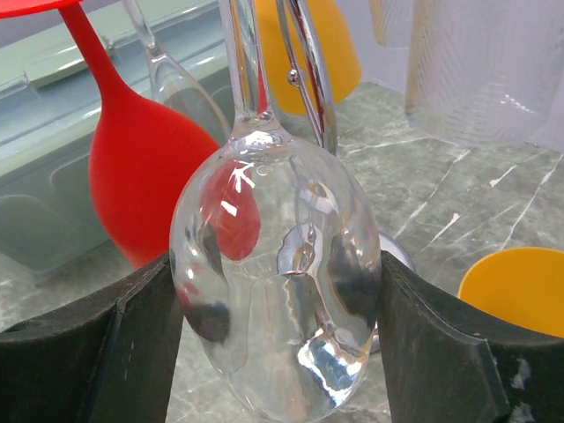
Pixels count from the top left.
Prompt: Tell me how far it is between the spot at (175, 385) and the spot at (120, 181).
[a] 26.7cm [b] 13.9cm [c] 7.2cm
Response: a

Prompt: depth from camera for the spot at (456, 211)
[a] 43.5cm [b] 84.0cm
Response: a

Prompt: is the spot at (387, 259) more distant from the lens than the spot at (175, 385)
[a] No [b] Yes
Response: a

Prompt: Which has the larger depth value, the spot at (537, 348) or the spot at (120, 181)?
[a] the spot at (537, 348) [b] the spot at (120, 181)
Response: b

